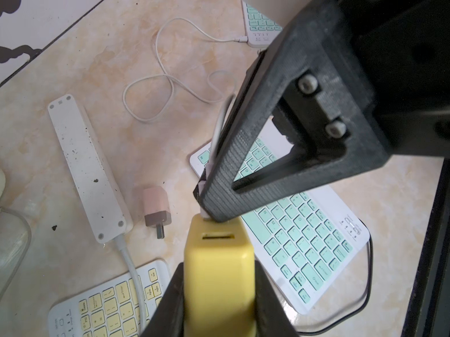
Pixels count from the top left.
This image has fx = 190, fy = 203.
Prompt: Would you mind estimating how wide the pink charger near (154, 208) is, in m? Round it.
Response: I'd put it at 0.03 meters.

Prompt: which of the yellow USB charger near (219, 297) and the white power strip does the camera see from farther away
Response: The more distant is the white power strip.

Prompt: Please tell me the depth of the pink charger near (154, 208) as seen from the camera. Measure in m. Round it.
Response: It's about 0.24 meters away.

